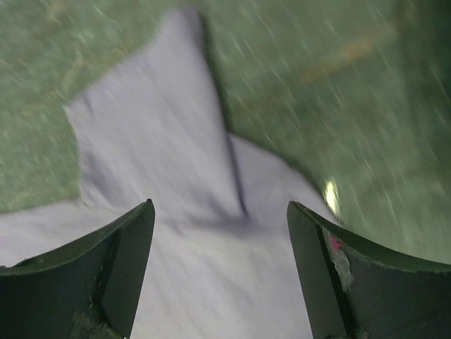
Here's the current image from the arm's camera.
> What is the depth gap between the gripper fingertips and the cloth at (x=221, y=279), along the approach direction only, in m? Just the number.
0.006
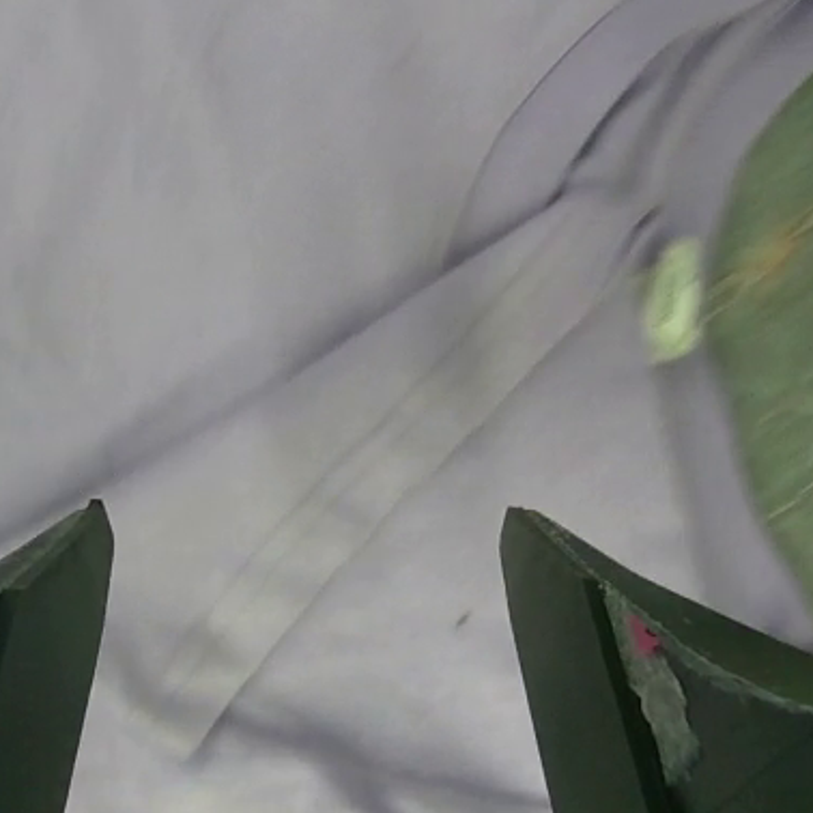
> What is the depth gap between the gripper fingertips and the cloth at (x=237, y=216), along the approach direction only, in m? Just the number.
0.108
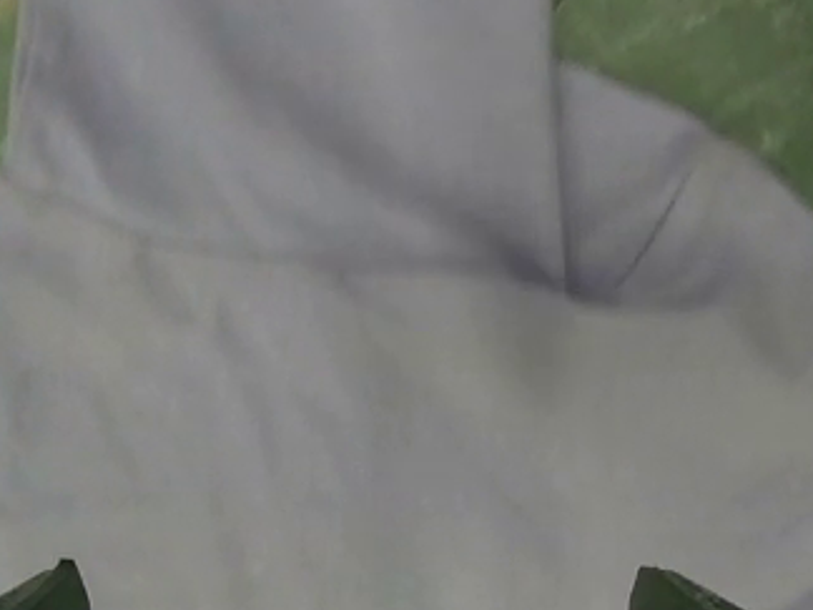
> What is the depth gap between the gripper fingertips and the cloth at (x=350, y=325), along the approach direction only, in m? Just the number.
0.115
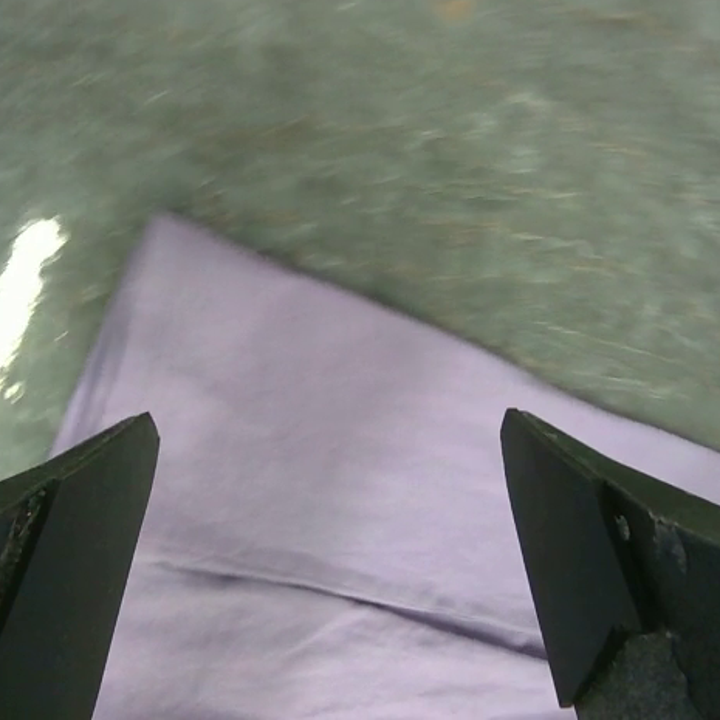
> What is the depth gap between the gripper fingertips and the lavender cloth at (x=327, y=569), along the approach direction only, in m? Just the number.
0.025
